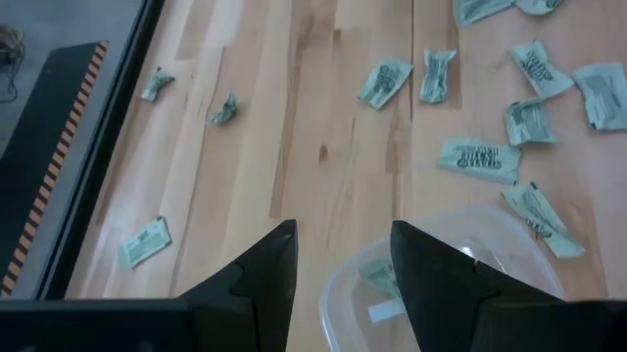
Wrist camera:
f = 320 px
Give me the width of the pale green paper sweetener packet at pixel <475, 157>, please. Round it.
3 centimeters.
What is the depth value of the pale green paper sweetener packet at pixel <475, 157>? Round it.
26 centimeters.
